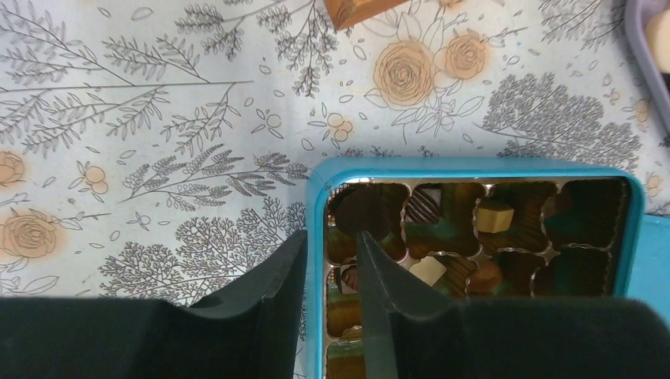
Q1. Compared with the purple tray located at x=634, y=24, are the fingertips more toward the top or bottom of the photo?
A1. bottom

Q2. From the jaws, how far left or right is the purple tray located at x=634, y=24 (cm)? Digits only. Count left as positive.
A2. -19.0

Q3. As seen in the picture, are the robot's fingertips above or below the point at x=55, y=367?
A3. above

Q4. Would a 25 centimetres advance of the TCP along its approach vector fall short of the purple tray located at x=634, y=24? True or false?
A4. false

